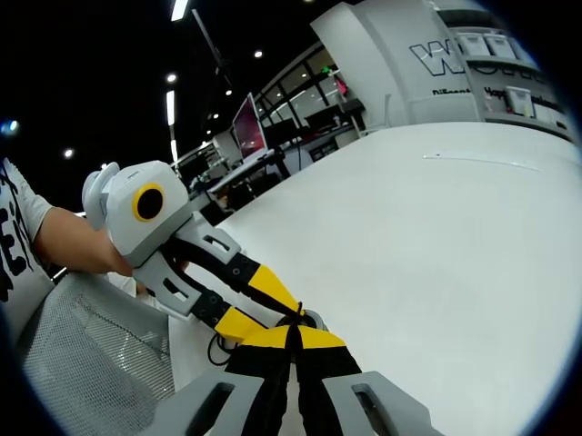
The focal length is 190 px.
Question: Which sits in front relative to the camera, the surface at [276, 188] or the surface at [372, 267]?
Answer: When the surface at [276, 188] and the surface at [372, 267] are compared by distance to the camera, the closer is the surface at [372, 267].

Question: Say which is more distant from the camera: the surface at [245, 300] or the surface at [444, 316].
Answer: Comparing the surface at [245, 300] with the surface at [444, 316], the object at greater depth is the surface at [245, 300].

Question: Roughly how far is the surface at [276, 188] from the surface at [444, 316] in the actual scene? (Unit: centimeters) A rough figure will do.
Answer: The surface at [276, 188] and the surface at [444, 316] are 57 cm apart.

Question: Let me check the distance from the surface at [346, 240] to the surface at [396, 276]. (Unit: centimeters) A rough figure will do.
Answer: As the crow flies, the surface at [346, 240] to the surface at [396, 276] is 8 cm.

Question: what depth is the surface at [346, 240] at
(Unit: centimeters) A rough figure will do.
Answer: The surface at [346, 240] appears at a camera distance of 22 cm.

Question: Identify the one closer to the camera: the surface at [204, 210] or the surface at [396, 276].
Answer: In the depth comparison of the surface at [204, 210] and the surface at [396, 276], the closer one is the surface at [396, 276].

